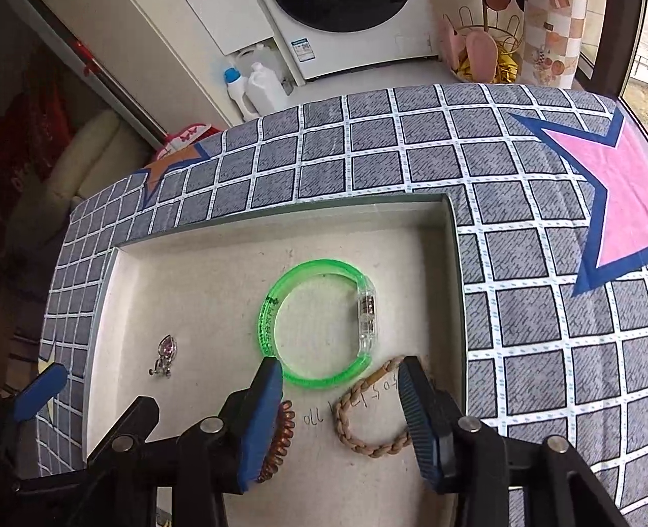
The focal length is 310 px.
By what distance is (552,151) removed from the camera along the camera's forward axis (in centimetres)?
18.2

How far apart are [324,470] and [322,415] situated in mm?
33

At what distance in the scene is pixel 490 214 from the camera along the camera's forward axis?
18.2 centimetres

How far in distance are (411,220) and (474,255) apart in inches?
1.76

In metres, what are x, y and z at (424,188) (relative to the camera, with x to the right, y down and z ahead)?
(0.069, -0.053, 0.206)

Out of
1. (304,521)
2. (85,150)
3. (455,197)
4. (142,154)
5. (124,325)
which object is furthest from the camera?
(142,154)

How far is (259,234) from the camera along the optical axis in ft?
0.72

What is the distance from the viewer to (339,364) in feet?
0.57

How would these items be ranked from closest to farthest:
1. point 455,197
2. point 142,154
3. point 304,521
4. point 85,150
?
point 304,521 → point 455,197 → point 85,150 → point 142,154

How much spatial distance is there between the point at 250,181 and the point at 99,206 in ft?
0.94

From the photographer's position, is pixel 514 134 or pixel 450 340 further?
pixel 514 134

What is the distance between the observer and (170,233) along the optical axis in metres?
0.23

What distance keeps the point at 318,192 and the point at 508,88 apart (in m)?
0.20

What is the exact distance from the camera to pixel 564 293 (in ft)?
0.48

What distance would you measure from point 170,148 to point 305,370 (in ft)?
3.69

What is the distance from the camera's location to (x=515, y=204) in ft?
0.58

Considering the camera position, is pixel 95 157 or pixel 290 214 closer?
pixel 290 214

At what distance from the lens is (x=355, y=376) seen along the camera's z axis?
6.45 inches

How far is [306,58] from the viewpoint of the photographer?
1.09 meters

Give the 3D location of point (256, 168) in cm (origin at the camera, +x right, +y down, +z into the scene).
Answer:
(-6.1, -8.5, 26.9)

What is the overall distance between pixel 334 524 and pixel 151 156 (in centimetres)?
152.1

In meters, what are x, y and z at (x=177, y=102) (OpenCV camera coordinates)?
(-0.522, -0.577, 0.919)

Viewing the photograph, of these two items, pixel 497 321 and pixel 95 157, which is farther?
pixel 95 157
